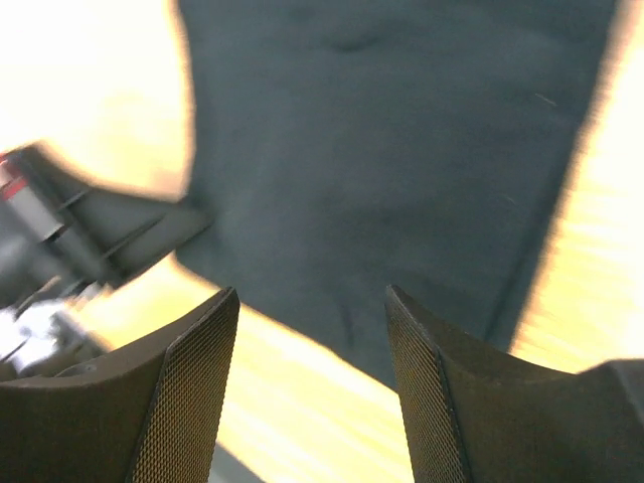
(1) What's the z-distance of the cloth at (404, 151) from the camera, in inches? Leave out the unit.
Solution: 7.9
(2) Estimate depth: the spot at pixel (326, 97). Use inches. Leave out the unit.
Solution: 8.6
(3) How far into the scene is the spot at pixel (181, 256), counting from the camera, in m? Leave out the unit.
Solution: 0.328
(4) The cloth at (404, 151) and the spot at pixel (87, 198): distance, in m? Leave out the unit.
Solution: 0.191
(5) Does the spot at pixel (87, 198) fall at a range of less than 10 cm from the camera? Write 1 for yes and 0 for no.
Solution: 0
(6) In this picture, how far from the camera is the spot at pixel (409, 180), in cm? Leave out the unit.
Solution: 20.3
